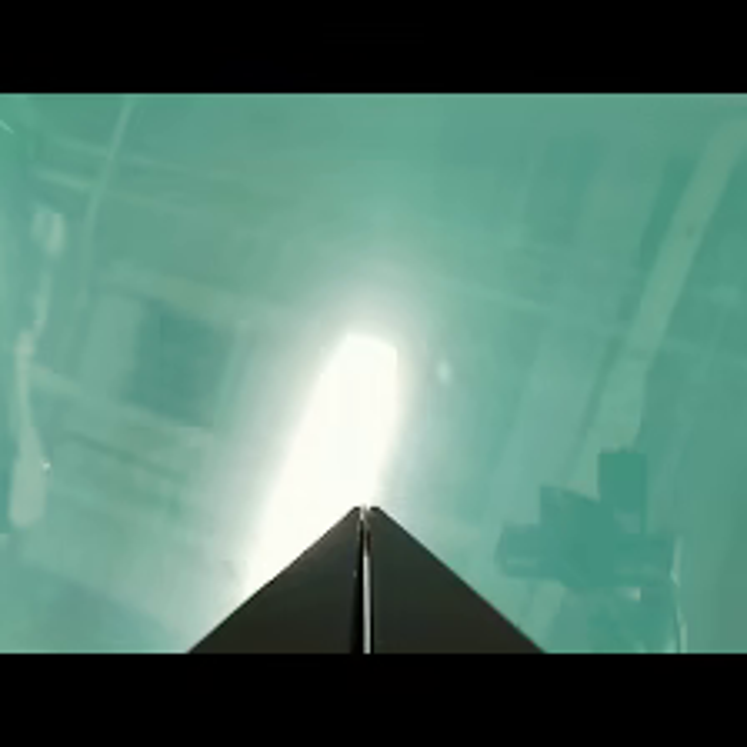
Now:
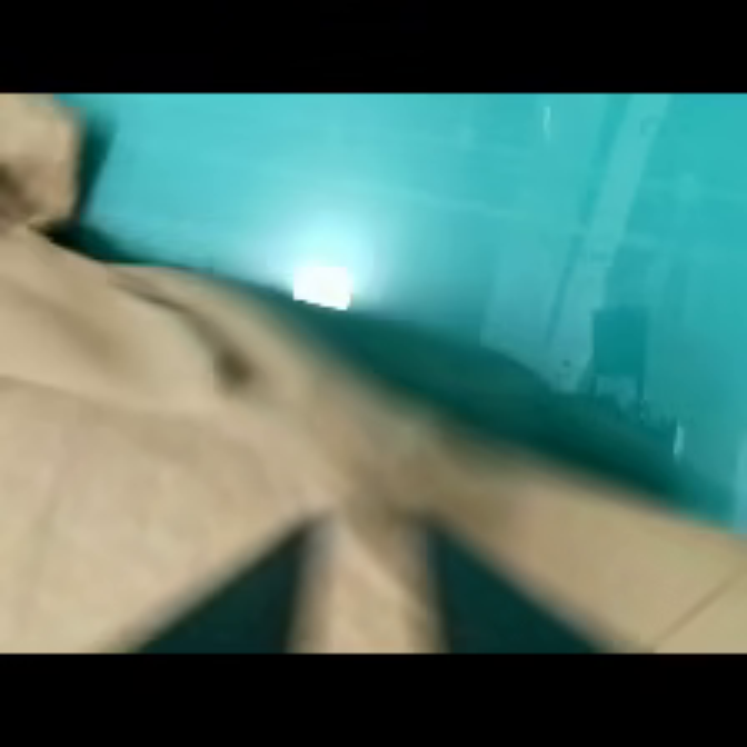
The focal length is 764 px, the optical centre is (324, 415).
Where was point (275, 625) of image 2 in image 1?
on the gripper
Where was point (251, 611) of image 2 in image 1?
on the gripper
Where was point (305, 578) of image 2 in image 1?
on the gripper
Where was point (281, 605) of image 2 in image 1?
on the gripper
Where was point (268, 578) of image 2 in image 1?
on the gripper
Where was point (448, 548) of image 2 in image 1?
on the gripper
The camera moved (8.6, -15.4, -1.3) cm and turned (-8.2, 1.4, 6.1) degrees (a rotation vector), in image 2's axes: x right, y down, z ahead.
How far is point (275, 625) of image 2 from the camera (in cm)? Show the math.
Match in image 1: it moves with the camera, so can't triangulate
Depth by eye: about 11.2 cm
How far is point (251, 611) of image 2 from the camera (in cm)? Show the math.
Match in image 1: it moves with the camera, so can't triangulate
Depth by eye: about 11.6 cm
